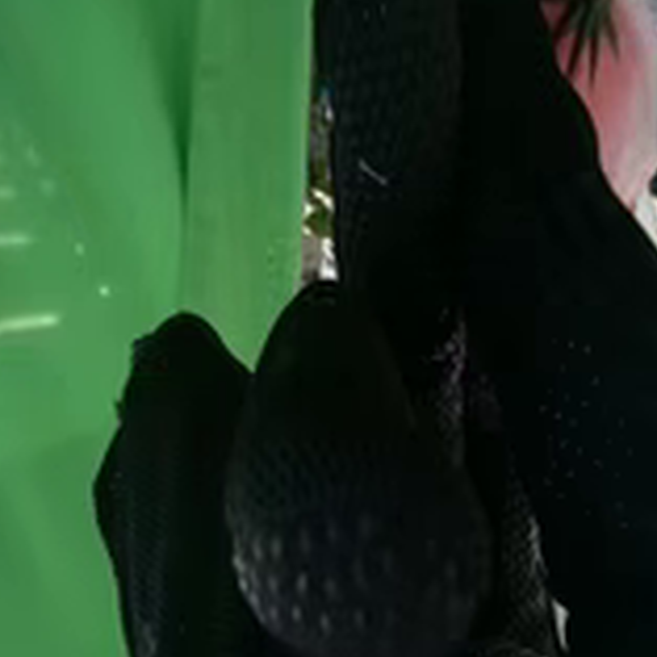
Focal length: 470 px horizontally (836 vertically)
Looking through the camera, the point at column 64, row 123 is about 93.9 cm away.
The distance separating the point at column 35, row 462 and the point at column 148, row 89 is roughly 50.6 cm.
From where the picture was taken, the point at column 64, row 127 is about 94.1 cm away.
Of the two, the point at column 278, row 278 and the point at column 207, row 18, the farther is the point at column 278, row 278.
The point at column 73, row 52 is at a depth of 92.2 cm.
